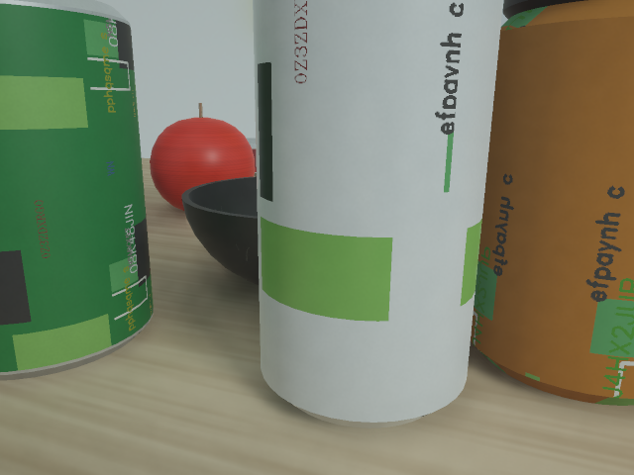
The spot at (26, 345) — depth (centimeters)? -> ~14.9 centimeters.
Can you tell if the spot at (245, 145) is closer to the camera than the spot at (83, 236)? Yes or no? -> No.
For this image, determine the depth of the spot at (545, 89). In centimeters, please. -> ~13.0 centimeters.
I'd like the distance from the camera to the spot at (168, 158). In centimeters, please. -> ~34.0 centimeters.
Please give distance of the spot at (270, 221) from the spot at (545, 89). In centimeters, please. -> ~7.7 centimeters.
